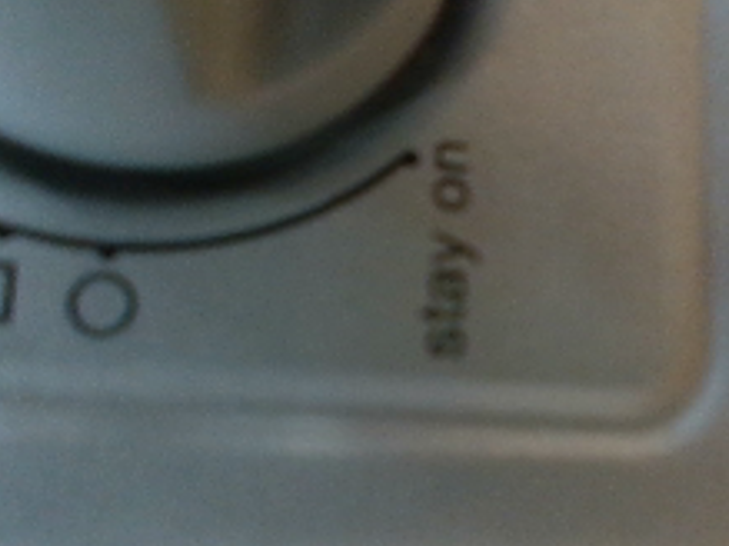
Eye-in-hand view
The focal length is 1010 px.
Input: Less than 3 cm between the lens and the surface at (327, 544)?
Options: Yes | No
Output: No
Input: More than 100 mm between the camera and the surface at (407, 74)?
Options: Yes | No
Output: No
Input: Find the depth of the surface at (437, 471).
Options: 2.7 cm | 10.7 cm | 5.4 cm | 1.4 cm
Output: 5.4 cm
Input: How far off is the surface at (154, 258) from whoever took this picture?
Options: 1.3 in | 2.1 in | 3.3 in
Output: 2.1 in
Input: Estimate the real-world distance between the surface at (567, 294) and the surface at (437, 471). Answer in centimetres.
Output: 1.2 cm
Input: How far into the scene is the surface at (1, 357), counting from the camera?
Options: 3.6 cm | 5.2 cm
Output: 5.2 cm
